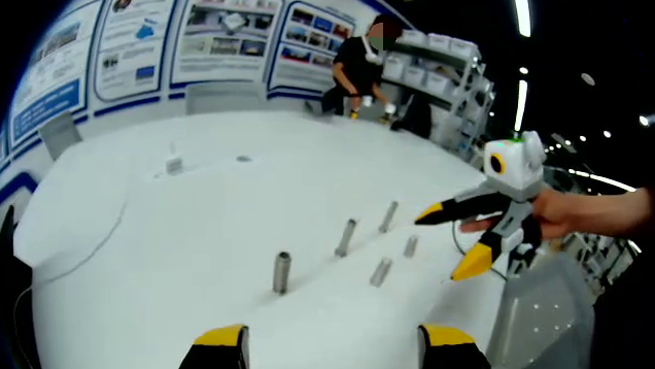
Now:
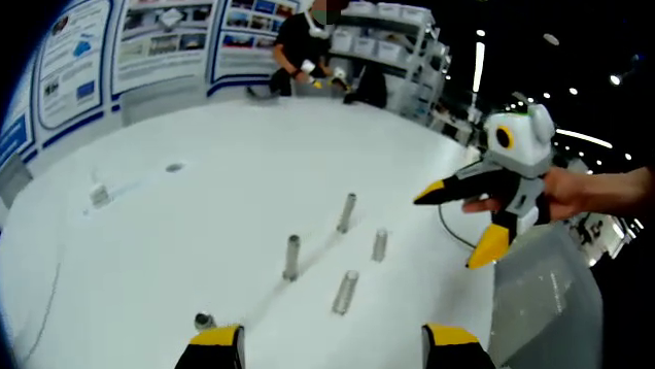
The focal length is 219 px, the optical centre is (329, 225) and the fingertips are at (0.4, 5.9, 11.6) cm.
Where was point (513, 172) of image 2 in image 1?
[505, 196]
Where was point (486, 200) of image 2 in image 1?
[481, 221]
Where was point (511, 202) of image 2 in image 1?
[498, 223]
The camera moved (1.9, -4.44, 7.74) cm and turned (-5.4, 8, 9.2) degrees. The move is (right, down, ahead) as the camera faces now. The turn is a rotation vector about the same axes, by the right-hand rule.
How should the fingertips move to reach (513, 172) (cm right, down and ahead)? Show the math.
In image 1: (505, 196)
Lens distortion: too large to triangulate
Estimated depth ≈ 18.1 cm
Right of the camera ≈ 21.2 cm
Down from the camera ≈ -6.1 cm
From the fingertips = (right, down, depth) − fingertips = (21.2, -6.1, 18.1) − (0.4, 5.9, 11.6) = (20.8, -12.0, 6.5) cm
Would the fingertips close on that exact spot? no
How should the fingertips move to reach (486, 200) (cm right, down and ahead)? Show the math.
In image 1: (481, 221)
Lens distortion: too large to triangulate
Estimated depth ≈ 22.6 cm
Right of the camera ≈ 20.0 cm
Down from the camera ≈ -3.2 cm
From the fingertips = (right, down, depth) − fingertips = (20.0, -3.2, 22.6) − (0.4, 5.9, 11.6) = (19.6, -9.1, 11.0) cm
Would the fingertips close on that exact spot? no
